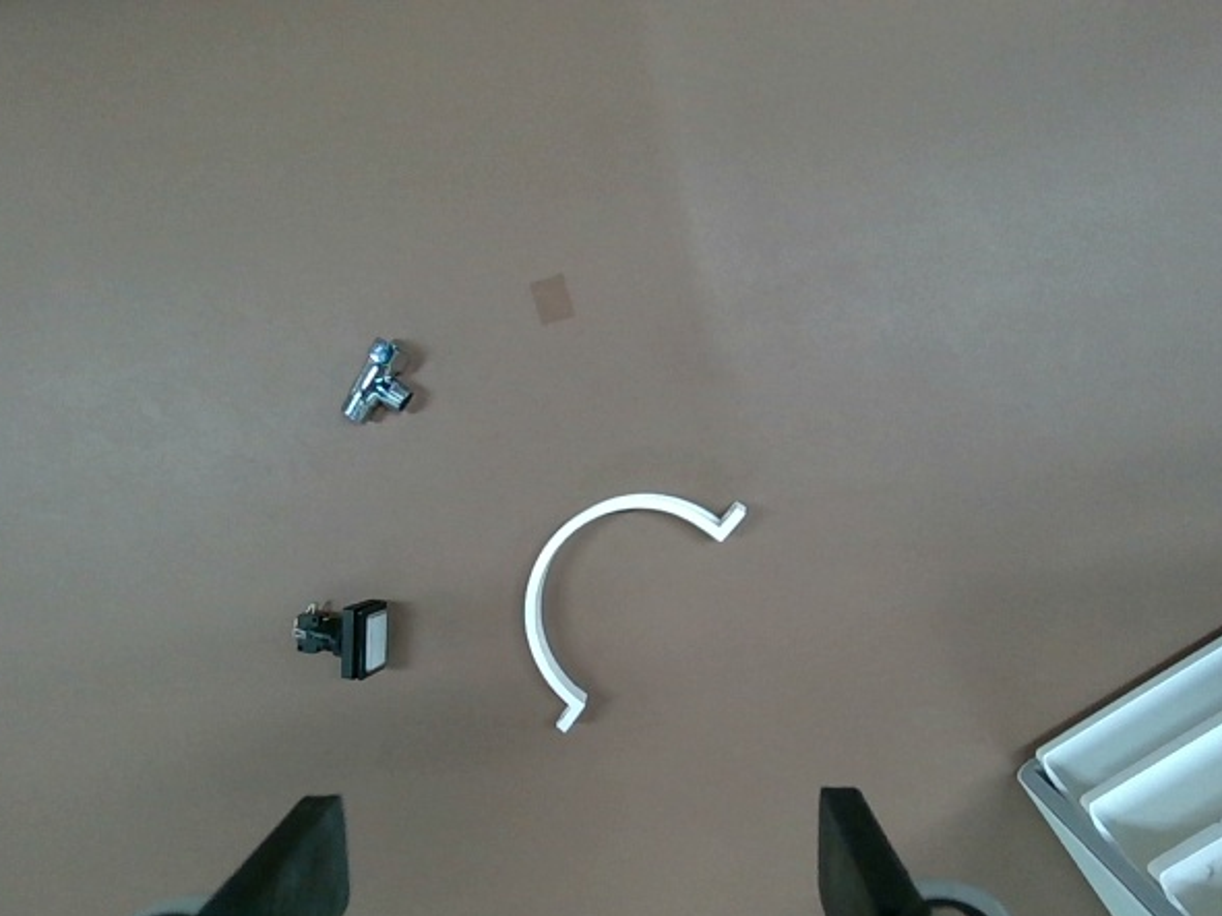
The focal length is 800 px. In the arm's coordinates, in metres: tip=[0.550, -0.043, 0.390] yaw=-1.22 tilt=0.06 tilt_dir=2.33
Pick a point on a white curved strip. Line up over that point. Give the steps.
White curved strip: at (642, 501)
Where the gripper would land: (652, 531)
Offset right in the picture ≈ -0.005 m
Offset up in the picture ≈ 0.023 m
Picture right, in the arm's axes = (cos(yaw), sin(yaw)) = (cos(-1.22), sin(-1.22)) = (0.344, -0.939)
Picture up, in the arm's axes = (-sin(yaw), cos(yaw)) = (0.939, 0.344)
Move = offset right * picture right + offset up * picture up = -0.005 * (0.344, -0.939) + 0.023 * (0.939, 0.344) = (0.020, 0.013) m
Goal = tip + move = (0.550, -0.043) + (0.020, 0.013) = (0.570, -0.030) m
Distance to move = sqrt(0.020^2 + 0.013^2) = 0.024 m
Already lined up (within 0.02 m)? 0.024 >= 0.02, so no
